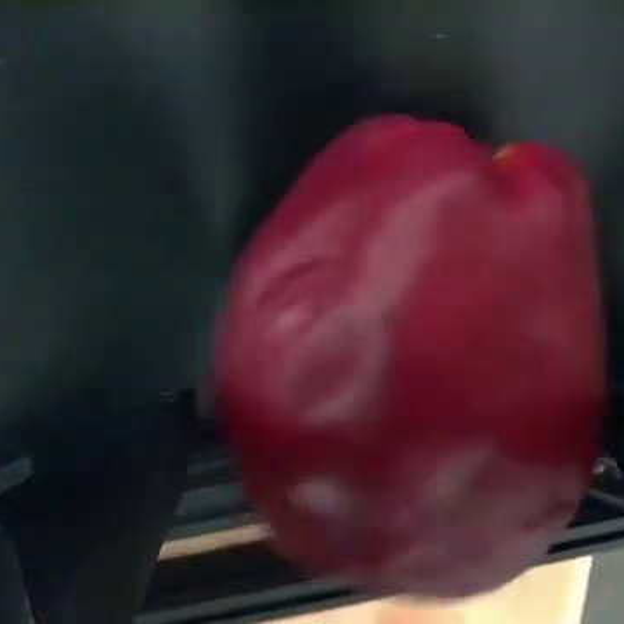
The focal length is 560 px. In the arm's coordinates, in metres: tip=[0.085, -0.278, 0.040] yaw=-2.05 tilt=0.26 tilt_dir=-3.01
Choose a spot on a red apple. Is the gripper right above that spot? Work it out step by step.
Red apple: at (416, 354)
Spot straight below the gripper: (408, 414)
Gap right in the image ≈ -0.002 m
Gap up in the image ≈ 0.021 m
Image right, in the arm's axes = (cos(yaw), sin(yaw)) = (cos(-2.05), sin(-2.05)) = (-0.461, -0.887)
Image up, in the arm's axes = (-sin(yaw), cos(yaw)) = (0.887, -0.461)
Move = gap right · image right + gap up · image up = -0.002 · (-0.461, -0.887) + 0.021 · (0.887, -0.461) = (0.020, -0.008) m
New position = tip + move = (0.085, -0.278) + (0.020, -0.008) = (0.105, -0.286) m
Distance to move = √(0.020² + (-0.008)²) = 0.022 m
Lined up (within 0.02 m)? 0.022 ≥ 0.02, so no
